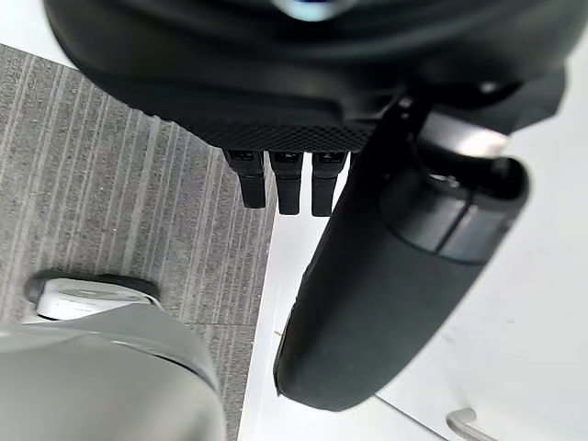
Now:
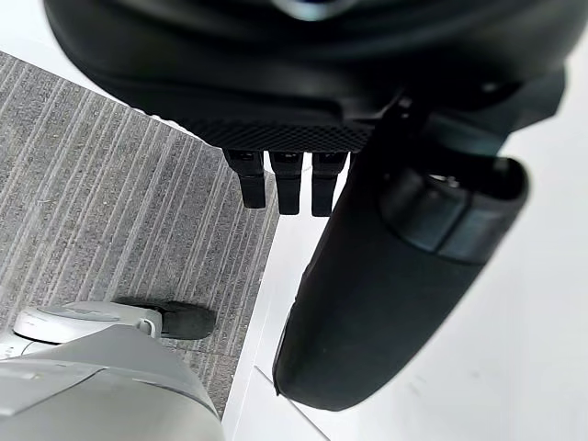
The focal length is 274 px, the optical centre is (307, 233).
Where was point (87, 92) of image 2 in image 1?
[60, 67]
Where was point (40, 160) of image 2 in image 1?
[24, 149]
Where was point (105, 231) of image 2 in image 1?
[107, 218]
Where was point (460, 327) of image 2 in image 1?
[491, 283]
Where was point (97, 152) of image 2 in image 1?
[83, 134]
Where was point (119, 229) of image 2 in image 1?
[121, 214]
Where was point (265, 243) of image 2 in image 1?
[269, 214]
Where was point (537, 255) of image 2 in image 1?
[566, 213]
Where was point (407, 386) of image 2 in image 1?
[441, 337]
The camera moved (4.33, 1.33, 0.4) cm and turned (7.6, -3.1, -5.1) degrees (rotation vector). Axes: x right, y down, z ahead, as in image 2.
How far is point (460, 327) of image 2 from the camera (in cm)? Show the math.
Match in image 1: (491, 283)
Lens distortion: small
Corrected for the turn = (491, 283) rotated by (-7.6, 3.1, 5.1) degrees = (514, 343)
Disparity in x = 514 - 460 = 54 px
Pixels from centre = 514 - 307 = 207 px
Depth = (focal length * move right - pixels from centre * move ahead) / disparity = (274 * 4.33 - 207 * 0.4) / 54 = (1186.42 - 82.8) / 54 = 1103.62 / 54 = 20.4 cm
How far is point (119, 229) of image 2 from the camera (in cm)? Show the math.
Match in image 1: (121, 214)
Lens distortion: small
Corrected for the turn = (121, 214) rotated by (-7.6, 3.1, 5.1) degrees = (143, 235)
Disparity in x = 143 - 119 = 24 px
Pixels from centre = 143 - 307 = -164 px
Depth = (focal length * move right - pixels from centre * move ahead) / disparity = (274 * 4.33 - (-164) * 0.4) / 24 = (1186.42 - (-65.6)) / 24 = 1252.02 / 24 = 52.2 cm
